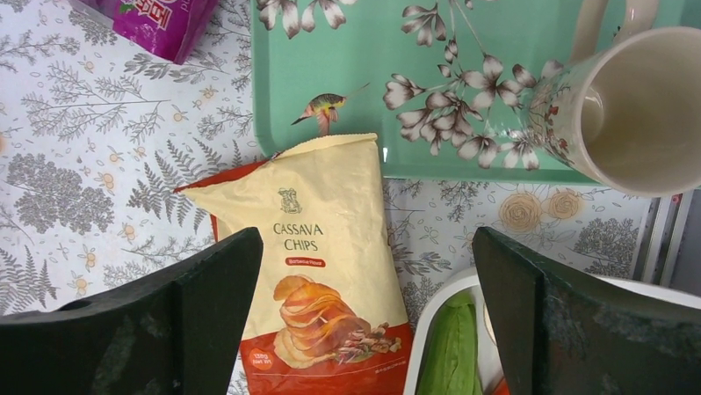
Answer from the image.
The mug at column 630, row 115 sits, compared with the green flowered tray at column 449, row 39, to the right in the photo.
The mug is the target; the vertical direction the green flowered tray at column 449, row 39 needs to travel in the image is down.
